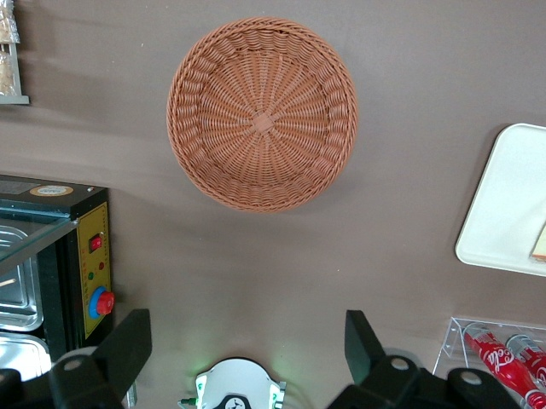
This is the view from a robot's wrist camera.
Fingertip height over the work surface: 44.3 centimetres.
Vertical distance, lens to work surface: 58.0 centimetres.
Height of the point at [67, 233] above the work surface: 14.0 centimetres.
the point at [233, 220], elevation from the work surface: 0.0 centimetres.
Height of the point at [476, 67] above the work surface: 0.0 centimetres.
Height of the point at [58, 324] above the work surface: 13.3 centimetres.
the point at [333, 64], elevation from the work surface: 5.2 centimetres.
